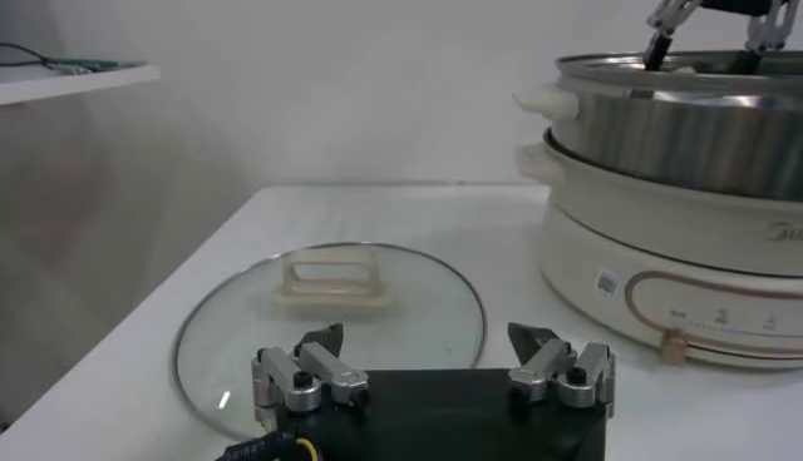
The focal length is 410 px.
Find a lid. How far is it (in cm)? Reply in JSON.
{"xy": [380, 288], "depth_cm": 38.7}
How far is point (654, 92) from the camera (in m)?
0.273
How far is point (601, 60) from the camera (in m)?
0.440
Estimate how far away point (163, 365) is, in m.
0.344
